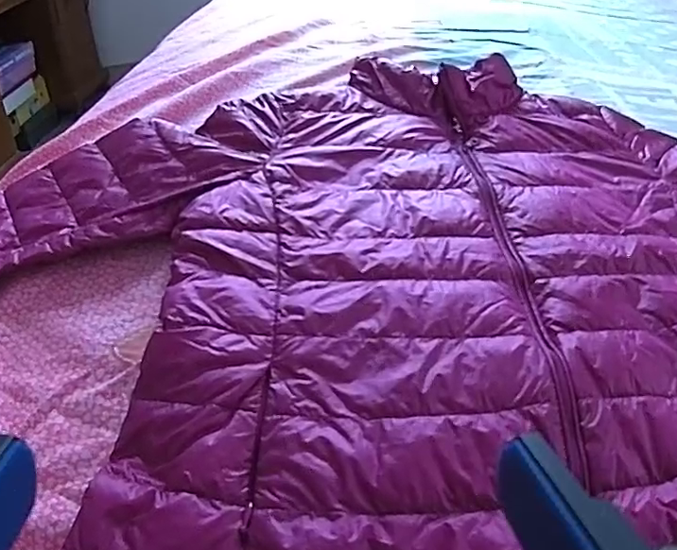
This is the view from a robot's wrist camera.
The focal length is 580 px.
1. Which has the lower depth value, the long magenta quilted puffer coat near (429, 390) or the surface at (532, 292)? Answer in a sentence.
Of the long magenta quilted puffer coat near (429, 390) and the surface at (532, 292), nearest the camera position is the long magenta quilted puffer coat near (429, 390).
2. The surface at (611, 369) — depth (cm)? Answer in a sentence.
The surface at (611, 369) has a depth from the camera of 26.4 centimetres.
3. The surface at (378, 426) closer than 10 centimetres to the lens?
no
